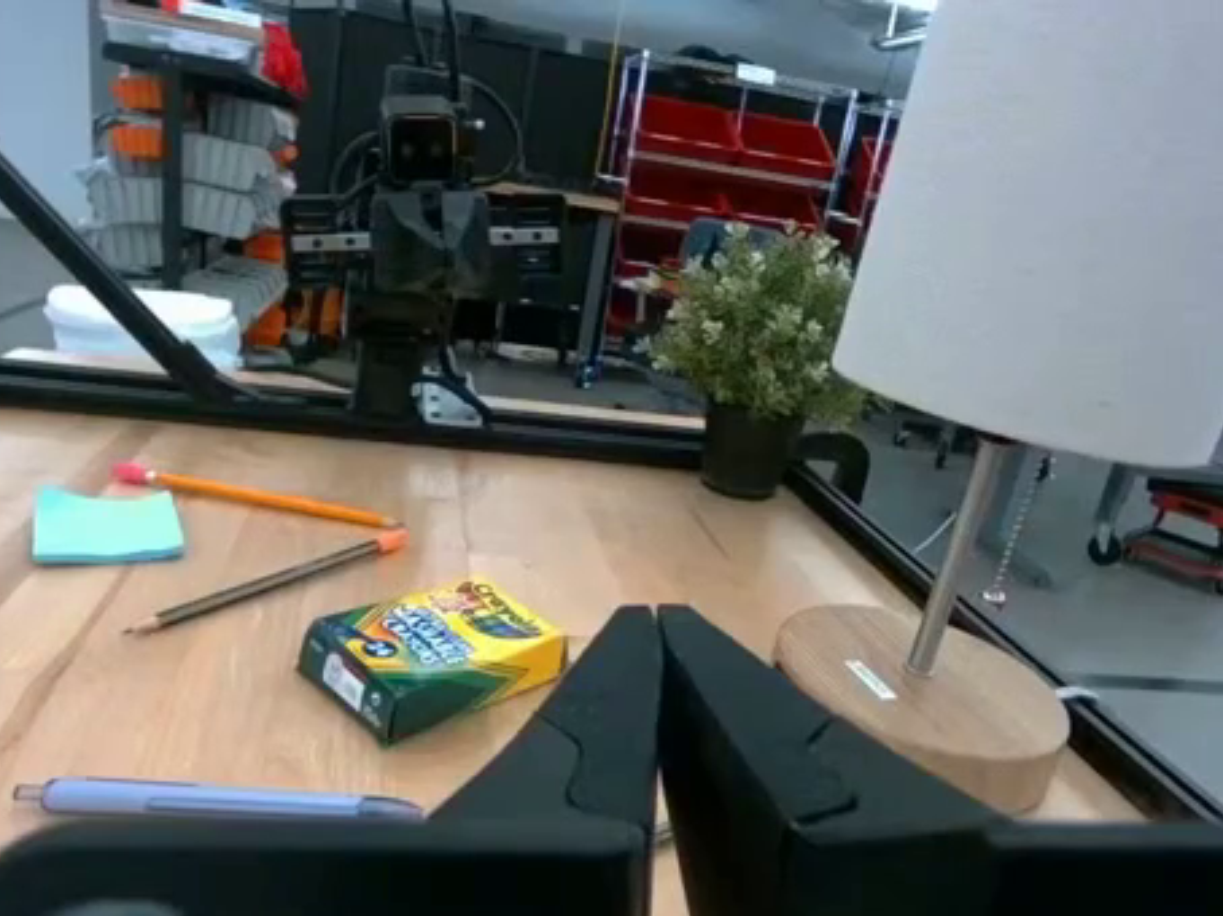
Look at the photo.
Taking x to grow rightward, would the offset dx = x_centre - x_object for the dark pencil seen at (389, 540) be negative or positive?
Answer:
positive
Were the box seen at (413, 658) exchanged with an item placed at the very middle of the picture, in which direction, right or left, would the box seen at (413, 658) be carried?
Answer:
right
